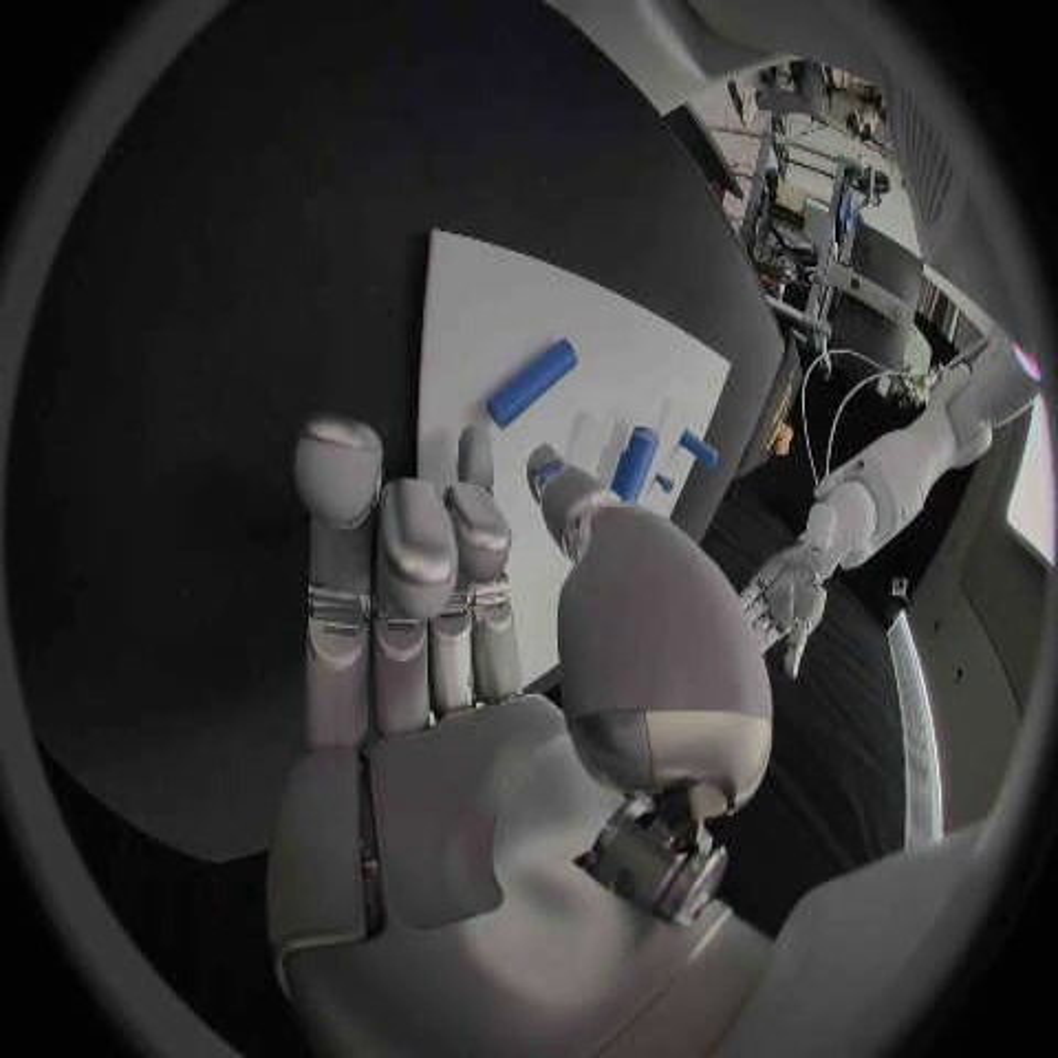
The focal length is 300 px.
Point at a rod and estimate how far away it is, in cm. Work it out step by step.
Position in the image: (530, 382)
Edges: (491, 417), (572, 345)
Apparent span = √((572 - 491)² + (417 - 345)²) = 108 px
True span ≈ 5.4 cm
Depth = focal length · true span / apparent span = 300 · 5.4 / 108 = 15.0 cm
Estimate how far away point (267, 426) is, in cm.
9.3
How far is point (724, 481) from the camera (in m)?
0.58
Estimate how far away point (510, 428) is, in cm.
16.4
